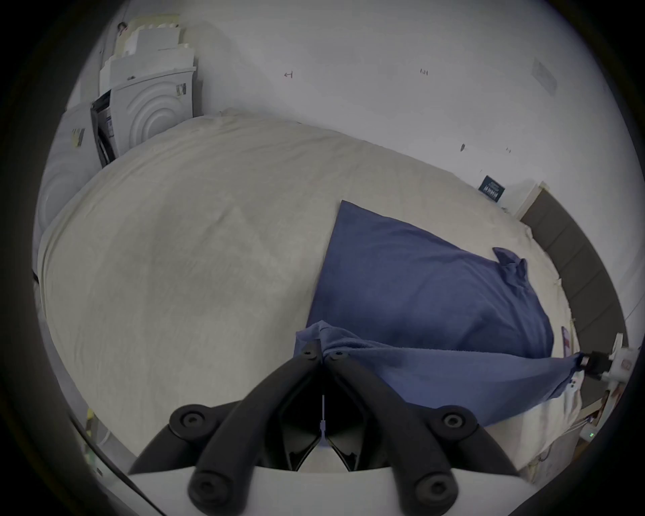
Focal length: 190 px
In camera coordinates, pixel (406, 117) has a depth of 709 millimeters.
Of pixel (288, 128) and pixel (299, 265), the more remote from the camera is pixel (288, 128).
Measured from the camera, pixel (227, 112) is 749 millimeters away.
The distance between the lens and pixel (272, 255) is 251 millimeters.
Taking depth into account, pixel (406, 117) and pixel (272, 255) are 955 millimeters apart.
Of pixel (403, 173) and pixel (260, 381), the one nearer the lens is pixel (260, 381).
